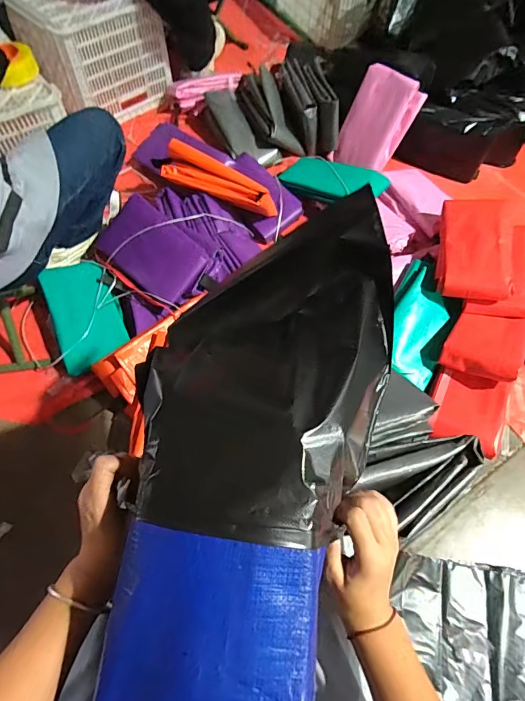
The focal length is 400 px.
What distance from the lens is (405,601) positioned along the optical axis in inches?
31.99

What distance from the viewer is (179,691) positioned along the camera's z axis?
0.27 meters

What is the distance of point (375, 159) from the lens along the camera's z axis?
1.32 meters

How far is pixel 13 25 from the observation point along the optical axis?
130.1 centimetres

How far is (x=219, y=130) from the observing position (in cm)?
143.4

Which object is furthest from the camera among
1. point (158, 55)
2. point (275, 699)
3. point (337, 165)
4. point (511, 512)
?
point (158, 55)

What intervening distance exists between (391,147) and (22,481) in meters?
1.43

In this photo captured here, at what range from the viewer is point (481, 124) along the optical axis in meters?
1.27

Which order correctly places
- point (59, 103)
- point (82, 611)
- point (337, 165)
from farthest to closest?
1. point (337, 165)
2. point (59, 103)
3. point (82, 611)

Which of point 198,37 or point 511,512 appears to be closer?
point 511,512

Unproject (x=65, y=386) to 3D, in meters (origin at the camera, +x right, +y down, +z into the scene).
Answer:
(-0.480, 0.088, 0.974)

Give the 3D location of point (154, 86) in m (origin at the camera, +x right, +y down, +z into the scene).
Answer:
(-0.394, -0.958, 1.455)

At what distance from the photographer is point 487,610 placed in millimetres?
805

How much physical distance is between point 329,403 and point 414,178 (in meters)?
1.23

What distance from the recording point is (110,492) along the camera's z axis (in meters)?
0.35

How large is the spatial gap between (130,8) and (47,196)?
93.9cm

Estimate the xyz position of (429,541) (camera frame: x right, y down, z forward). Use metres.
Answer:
(0.360, 0.412, 0.862)

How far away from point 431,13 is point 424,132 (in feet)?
1.45

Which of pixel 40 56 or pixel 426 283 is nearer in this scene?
pixel 426 283

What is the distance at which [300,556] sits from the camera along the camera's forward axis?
0.30 metres

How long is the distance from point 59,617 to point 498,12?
1.98 m

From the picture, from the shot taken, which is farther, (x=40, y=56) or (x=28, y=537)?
(x=40, y=56)

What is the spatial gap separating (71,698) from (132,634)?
0.18m
